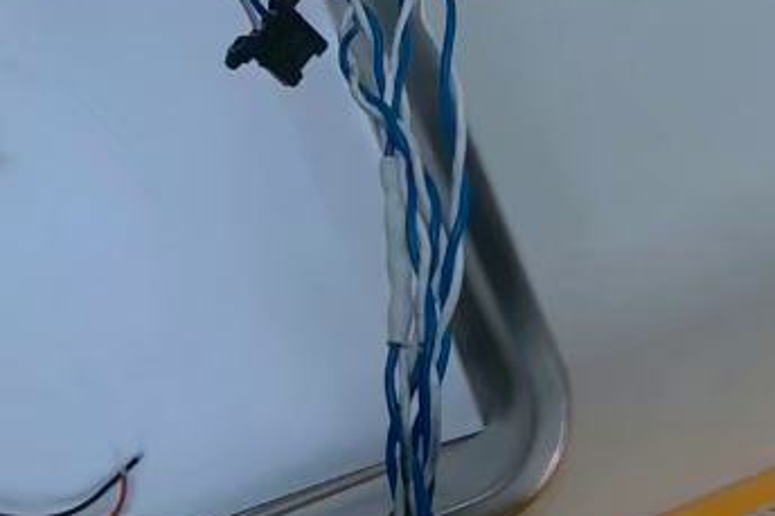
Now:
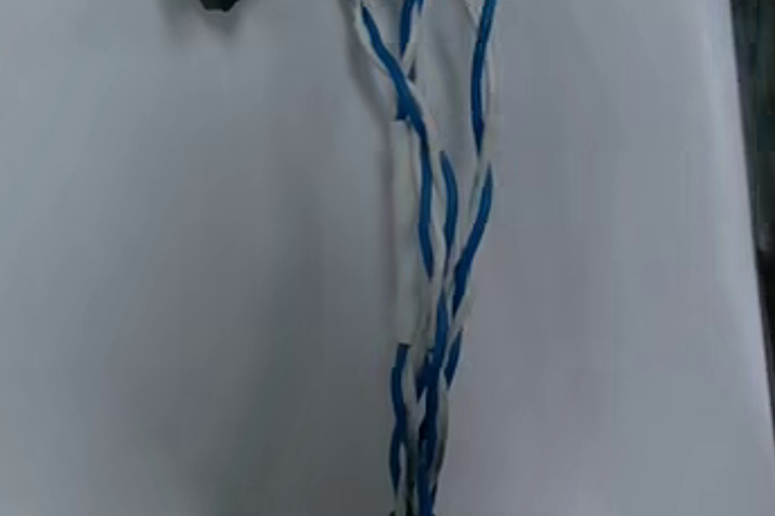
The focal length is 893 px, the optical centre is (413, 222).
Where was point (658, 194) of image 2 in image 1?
[323, 103]
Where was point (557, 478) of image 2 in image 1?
[311, 228]
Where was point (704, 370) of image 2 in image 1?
[360, 172]
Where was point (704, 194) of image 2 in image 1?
[341, 100]
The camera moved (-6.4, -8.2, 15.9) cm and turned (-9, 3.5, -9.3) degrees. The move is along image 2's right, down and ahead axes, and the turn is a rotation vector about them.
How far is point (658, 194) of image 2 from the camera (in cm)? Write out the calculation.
Same point in image 1: (323, 103)
Lens distortion: small
With the camera's turn undone = (323, 103) rotated by (9, -3.5, 9.3) degrees = (296, -63)
Disparity in x = 296 - 658 = -362 px
Pixels from centre = 296 - 413 = -117 px
Depth = (focal length * move right - pixels from centre * move ahead) / disparity = (893 * (-6.4) - (-117) * 15.9) / (-362) = (-5715.2 - (-1860.3)) / (-362) = -3854.9 / (-362) = 10.6 cm
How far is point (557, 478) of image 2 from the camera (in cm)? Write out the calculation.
Same point in image 1: (311, 228)
Lens distortion: small
With the camera's turn undone = (311, 228) rotated by (9, -3.5, 9.3) degrees = (266, 65)
Disparity in y = 65 - 478 = -413 px
Pixels from centre = 65 - 222 = -157 px
Depth = (focal length * move down - pixels from centre * move ahead) / disparity = (893 * (-8.2) - (-157) * 15.9) / (-413) = (-7322.6 - (-2496.3)) / (-413) = -4826.3 / (-413) = 11.7 cm
